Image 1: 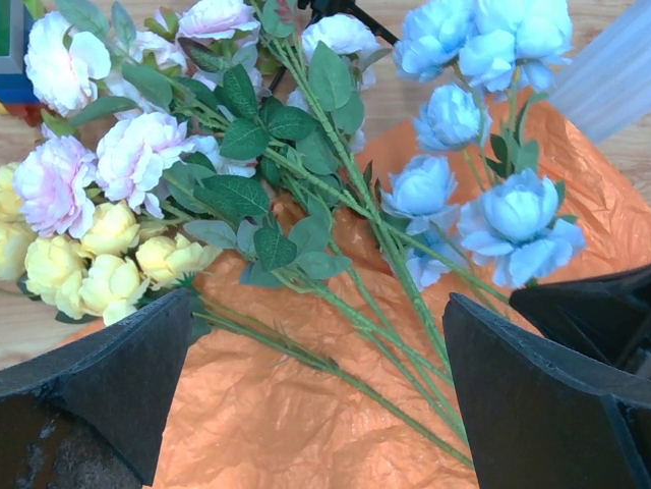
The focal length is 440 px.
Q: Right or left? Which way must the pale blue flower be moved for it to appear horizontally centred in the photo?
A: left
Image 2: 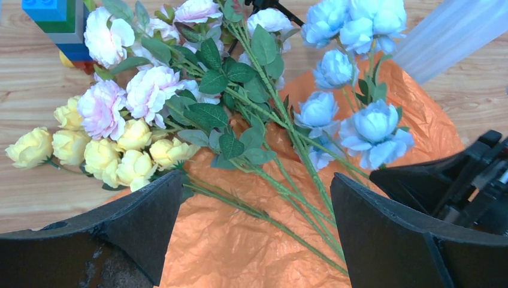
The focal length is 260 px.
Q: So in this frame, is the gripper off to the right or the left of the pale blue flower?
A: left
